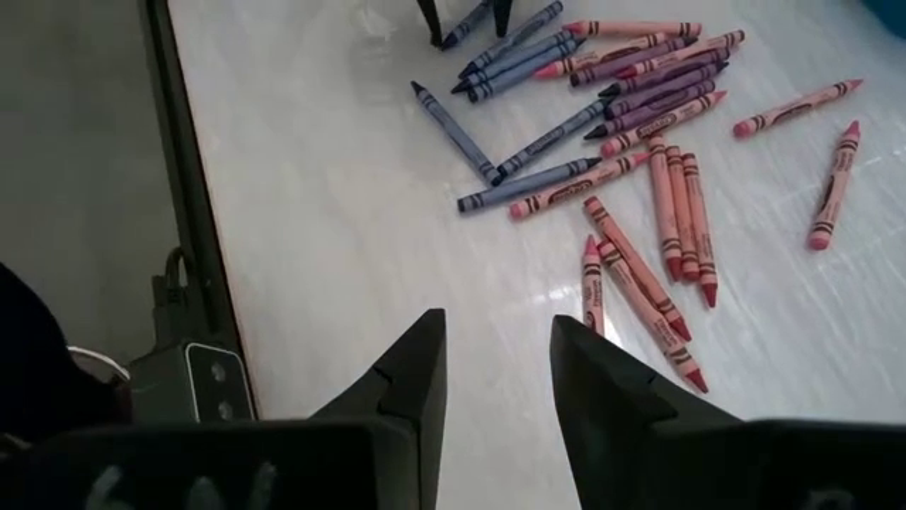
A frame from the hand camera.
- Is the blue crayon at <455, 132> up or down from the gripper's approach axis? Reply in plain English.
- Shift up.
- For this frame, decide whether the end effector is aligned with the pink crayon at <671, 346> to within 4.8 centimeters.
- no
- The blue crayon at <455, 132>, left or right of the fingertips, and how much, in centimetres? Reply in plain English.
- It comes to 1.3 centimeters left.
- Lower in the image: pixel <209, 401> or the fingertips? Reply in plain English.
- Pixel <209, 401> is lower in the image.
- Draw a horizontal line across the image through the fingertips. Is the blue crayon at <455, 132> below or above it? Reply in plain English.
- The blue crayon at <455, 132> appears above the fingertips in the image.
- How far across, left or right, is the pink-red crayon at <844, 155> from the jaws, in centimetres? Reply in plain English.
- That's 22.3 centimeters right.
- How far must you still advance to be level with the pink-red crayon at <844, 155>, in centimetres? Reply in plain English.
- About 18.4 centimeters.
